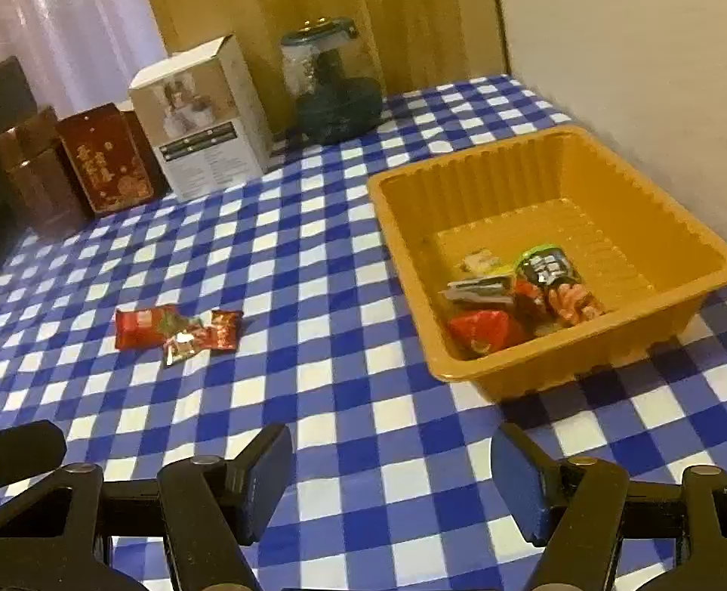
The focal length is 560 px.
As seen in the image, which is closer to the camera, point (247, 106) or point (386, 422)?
point (386, 422)

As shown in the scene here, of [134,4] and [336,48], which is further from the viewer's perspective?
[134,4]

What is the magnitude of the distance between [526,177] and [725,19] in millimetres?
248

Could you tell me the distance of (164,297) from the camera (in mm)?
585

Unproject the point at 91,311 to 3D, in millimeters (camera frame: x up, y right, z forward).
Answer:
(-18, -313, 598)

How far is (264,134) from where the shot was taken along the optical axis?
81.3 cm

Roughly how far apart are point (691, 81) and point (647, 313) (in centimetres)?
24.2

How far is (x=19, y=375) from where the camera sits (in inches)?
21.08

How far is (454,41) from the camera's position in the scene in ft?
2.686

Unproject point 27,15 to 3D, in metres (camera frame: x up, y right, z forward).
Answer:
(0.867, -1.055, 1.376)

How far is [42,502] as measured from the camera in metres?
0.075

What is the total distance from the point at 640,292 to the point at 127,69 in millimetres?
1646

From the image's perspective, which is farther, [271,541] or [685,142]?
[685,142]

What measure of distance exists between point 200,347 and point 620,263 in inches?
14.60

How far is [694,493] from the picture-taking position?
0.246 feet

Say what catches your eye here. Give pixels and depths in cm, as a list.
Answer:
- tray (657, 200): 38.3 cm

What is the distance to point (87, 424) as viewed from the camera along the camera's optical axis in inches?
17.71

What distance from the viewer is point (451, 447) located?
34.4 cm
